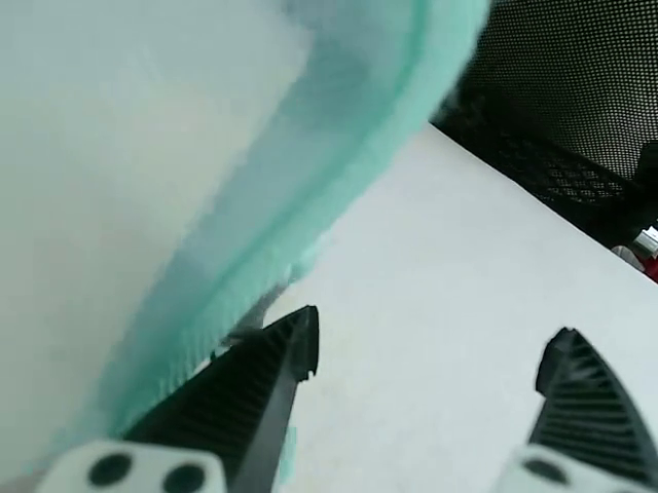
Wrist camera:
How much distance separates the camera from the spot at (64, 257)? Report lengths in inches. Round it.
10 in.

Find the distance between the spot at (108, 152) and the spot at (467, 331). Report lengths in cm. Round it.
26 cm.

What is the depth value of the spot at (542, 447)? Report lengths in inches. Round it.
3 in.

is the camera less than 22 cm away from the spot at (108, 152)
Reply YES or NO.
NO.

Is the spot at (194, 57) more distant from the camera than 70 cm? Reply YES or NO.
NO.

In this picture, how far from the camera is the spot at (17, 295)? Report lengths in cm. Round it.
24 cm.

